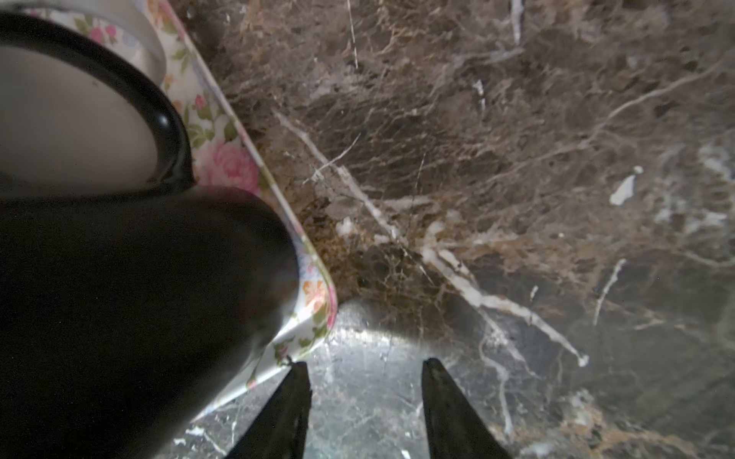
Operator: Can you tell if pixel [637, 425] is more than 80 millimetres away from the camera? Write 1 for yes and 0 for no.
Robot: 1
Operator: What is the depth value of pixel [245, 76]? Answer in a sentence.
Robot: Measured from the camera, pixel [245, 76] is 123 millimetres away.
Operator: depth from camera for pixel [627, 302]
Answer in a sentence.
Robot: In camera coordinates, pixel [627, 302] has a depth of 103 millimetres.
Operator: Using depth, how far is pixel [627, 302] from pixel [82, 48]? Answer in a sentence.
Robot: Measured in 3D, the distance from pixel [627, 302] to pixel [82, 48] is 207 millimetres.
Operator: In this picture, how far from the camera is pixel [489, 329]? Answer in a sentence.
Robot: Pixel [489, 329] is at a depth of 115 millimetres.
Operator: What depth would a depth sensor at the camera report for pixel [82, 48]? Answer in a sentence.
Robot: Pixel [82, 48] appears at a camera distance of 77 millimetres.
